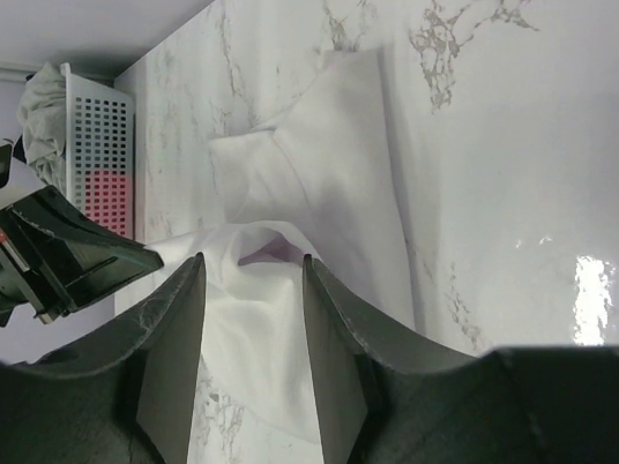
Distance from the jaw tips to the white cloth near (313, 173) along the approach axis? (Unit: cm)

About 12.2 centimetres along the axis.

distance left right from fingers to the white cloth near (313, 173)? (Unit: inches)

Should be 1.5 inches right.

